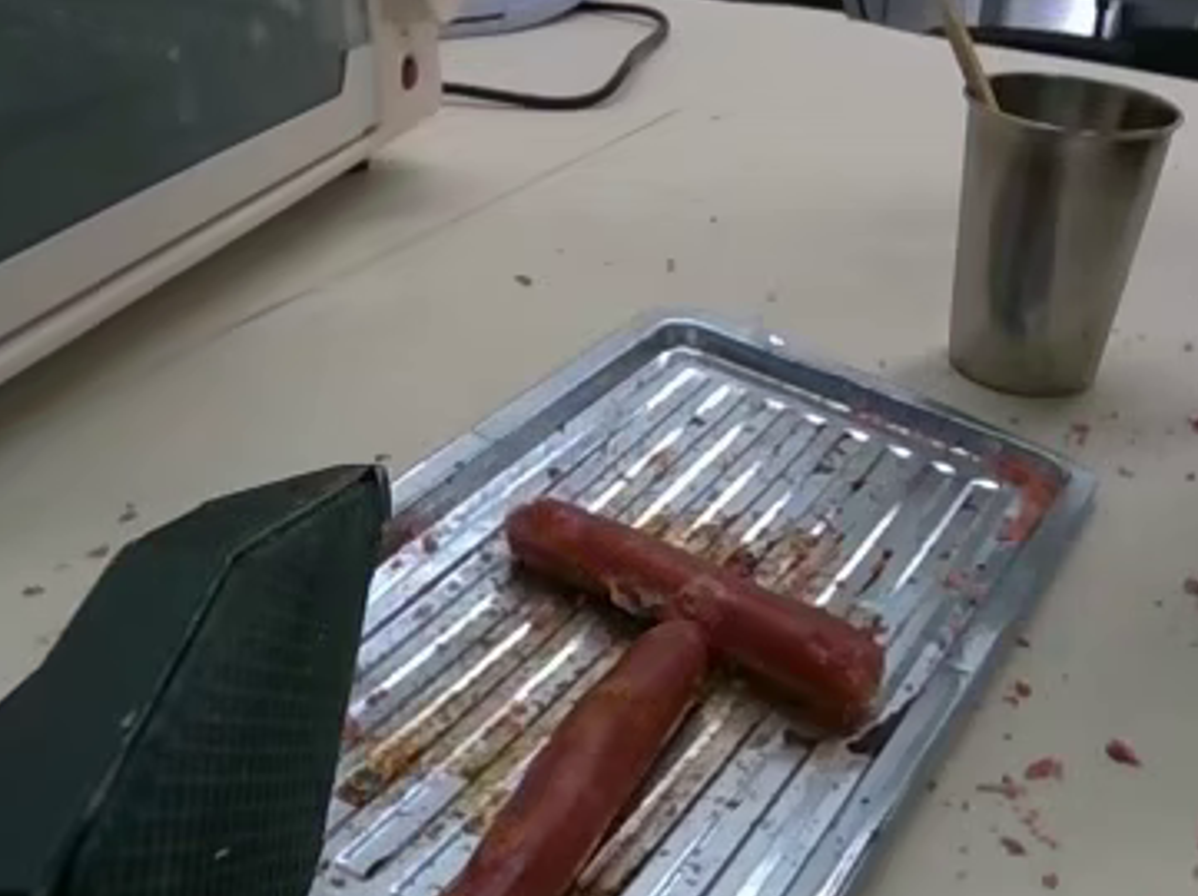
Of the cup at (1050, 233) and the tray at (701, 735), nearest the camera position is the tray.
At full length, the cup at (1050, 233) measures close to 0.097 meters.
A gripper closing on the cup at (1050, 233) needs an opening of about 0.050 meters.
